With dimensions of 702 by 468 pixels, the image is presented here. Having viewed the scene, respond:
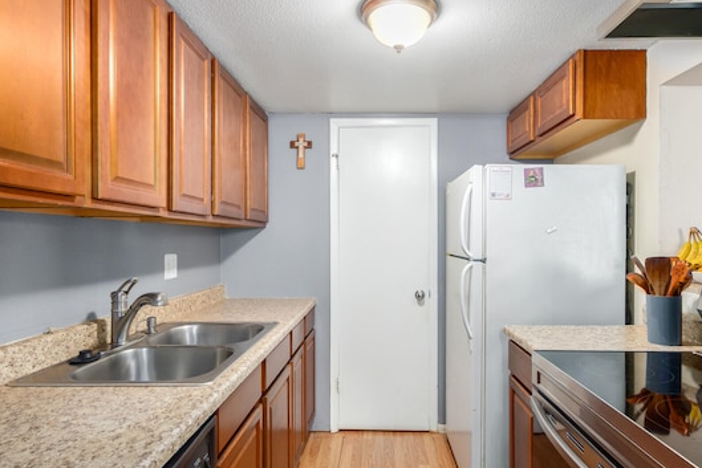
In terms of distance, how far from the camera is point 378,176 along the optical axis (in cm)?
290

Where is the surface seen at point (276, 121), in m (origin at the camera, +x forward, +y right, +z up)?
(2.97, -0.50, 0.76)

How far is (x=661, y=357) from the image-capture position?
1.38 meters

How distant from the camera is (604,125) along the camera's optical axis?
2024mm

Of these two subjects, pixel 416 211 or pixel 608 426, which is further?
pixel 416 211

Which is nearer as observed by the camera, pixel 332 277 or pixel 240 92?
pixel 240 92

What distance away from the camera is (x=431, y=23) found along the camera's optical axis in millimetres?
1651

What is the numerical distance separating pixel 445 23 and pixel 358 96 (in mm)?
948

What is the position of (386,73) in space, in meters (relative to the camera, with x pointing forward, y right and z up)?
(2.21, 0.19, 0.82)

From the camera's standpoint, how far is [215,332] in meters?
2.00

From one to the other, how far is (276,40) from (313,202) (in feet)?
4.04

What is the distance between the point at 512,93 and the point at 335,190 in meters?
1.25

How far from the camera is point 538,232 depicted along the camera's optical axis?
75.4 inches

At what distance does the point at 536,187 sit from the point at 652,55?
77 centimetres

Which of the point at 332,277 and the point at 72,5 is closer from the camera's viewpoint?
the point at 72,5

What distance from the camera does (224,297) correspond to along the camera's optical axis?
291cm

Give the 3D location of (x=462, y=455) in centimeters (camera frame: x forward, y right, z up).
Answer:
(217, 58, -115)

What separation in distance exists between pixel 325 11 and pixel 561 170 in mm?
1220

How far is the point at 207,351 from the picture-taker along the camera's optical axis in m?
1.60

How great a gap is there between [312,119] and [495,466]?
2309 millimetres

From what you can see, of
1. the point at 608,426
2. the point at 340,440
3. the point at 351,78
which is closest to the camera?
the point at 608,426

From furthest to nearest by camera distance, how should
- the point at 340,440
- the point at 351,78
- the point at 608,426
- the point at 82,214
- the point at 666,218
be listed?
the point at 340,440 > the point at 351,78 > the point at 666,218 > the point at 82,214 > the point at 608,426

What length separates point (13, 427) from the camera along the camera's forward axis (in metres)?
0.90
